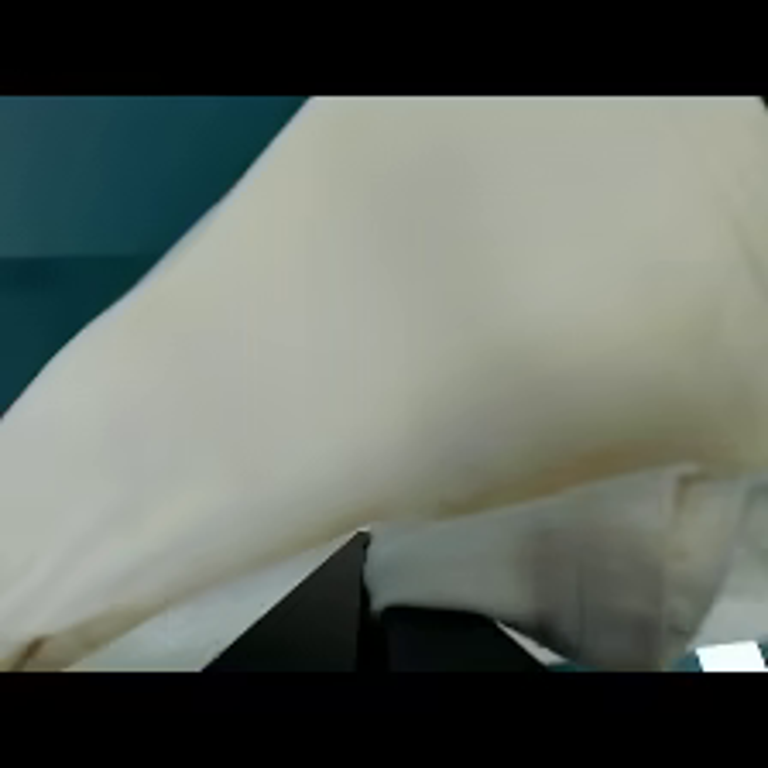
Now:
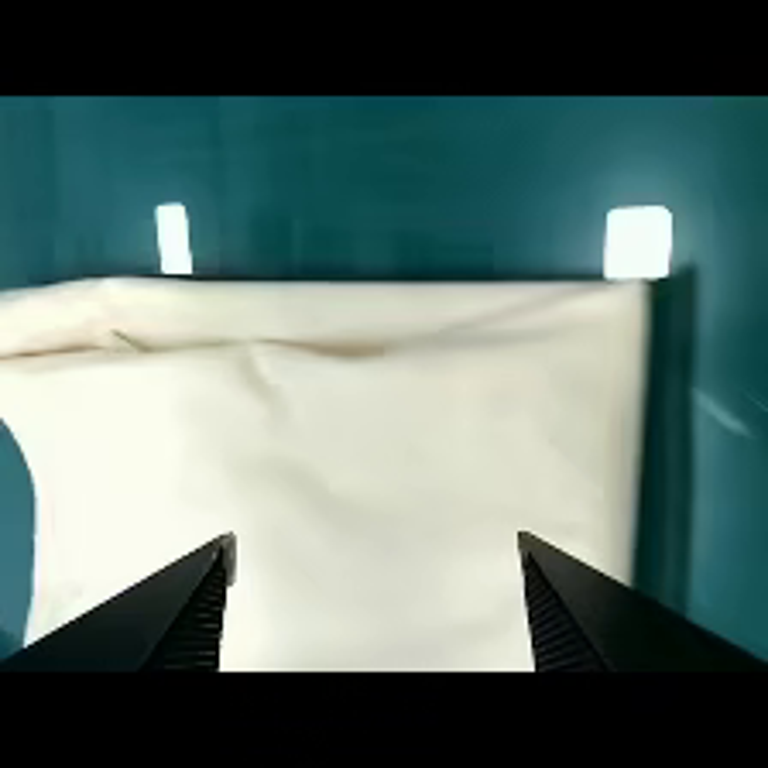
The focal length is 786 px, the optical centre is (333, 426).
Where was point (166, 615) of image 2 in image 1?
on the gripper
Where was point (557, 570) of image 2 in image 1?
on the gripper
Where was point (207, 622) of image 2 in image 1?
on the gripper
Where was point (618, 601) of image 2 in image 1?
on the gripper
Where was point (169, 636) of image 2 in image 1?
on the gripper
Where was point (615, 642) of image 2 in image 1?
on the gripper
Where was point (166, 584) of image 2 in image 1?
on the gripper
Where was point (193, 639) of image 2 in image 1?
on the gripper
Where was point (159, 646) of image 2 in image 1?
on the gripper
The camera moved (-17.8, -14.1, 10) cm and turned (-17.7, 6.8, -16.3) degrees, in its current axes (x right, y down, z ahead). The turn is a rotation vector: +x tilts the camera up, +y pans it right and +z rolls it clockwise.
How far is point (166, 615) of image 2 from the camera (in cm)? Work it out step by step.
Match in image 1: it moves with the camera, so can't triangulate
Estimated depth ≈ 13.0 cm
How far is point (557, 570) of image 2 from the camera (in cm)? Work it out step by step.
Match in image 1: it moves with the camera, so can't triangulate
Estimated depth ≈ 14.2 cm
